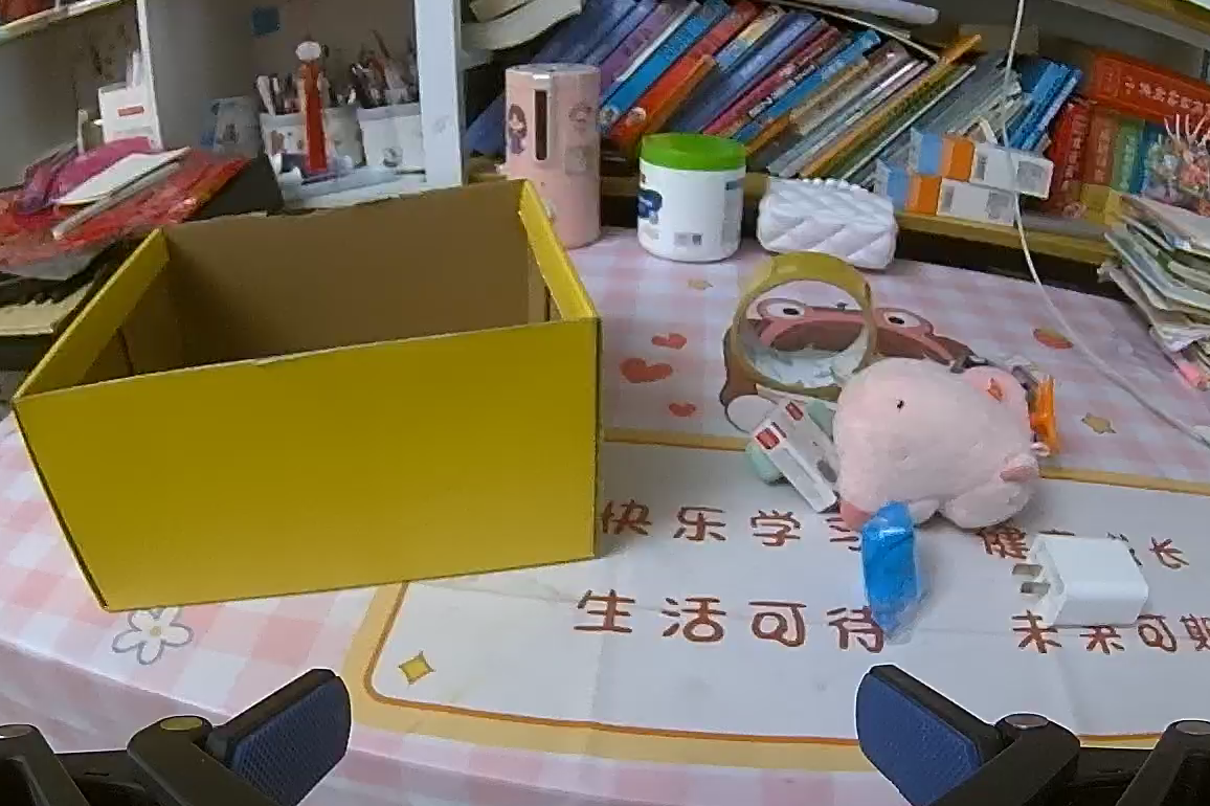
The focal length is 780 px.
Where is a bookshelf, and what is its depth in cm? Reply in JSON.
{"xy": [813, 58], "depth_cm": 68.6}
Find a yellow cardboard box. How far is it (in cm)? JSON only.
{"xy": [321, 445], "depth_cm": 28.8}
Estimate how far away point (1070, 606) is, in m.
0.311
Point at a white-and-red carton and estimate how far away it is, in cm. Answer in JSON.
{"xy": [792, 450], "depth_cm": 37.7}
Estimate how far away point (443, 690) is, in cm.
29.4
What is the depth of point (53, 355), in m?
0.273
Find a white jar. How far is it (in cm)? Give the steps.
Pixel: (693, 199)
Endpoints: (636, 195), (743, 201)
Span in the image = sqrt((743 - 636)**2 + (201 - 195)**2) = 107 px
Physical span ~ 9.2 cm
Depth = focal length * physical span / span in the image = 780 * 9.2 / 107 = 67.1 cm
